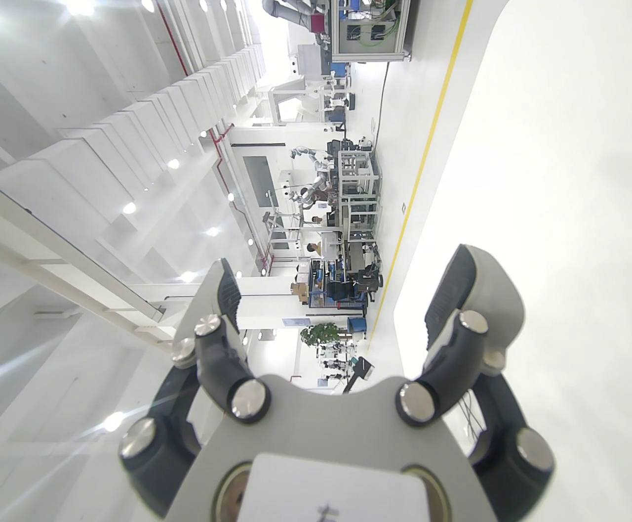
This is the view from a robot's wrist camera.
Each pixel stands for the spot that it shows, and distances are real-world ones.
### Find the distance between pixel x=119, y=499 and pixel x=160, y=227.
About 5.22m.

### Check which of pixel x=589, y=252 and pixel x=113, y=357 is farther from the camera.
Pixel x=113, y=357 is the more distant one.

### does the camera sit more than 3m from pixel x=302, y=318
(Y/N)
Y

